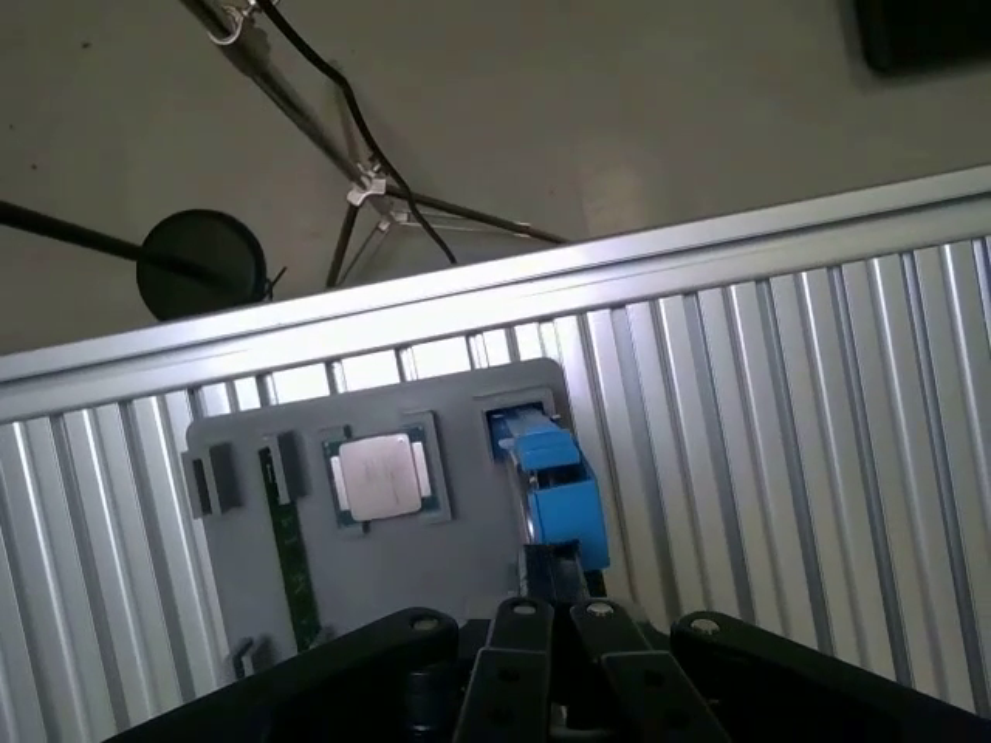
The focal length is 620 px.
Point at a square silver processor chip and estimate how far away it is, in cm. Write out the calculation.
Location: (377, 465)
Opposite edges: (372, 436), (388, 517)
Apparent span = √((388 − 372)² + (517 − 436)²) = 83 px
Actual span ≈ 4.3 cm
Distance from the camera = focal length × actual span ÷ apparent span = 620 × 4.3 ÷ 83 = 32.1 cm
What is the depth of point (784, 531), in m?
0.339
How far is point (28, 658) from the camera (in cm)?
33.5
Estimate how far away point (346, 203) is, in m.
1.124
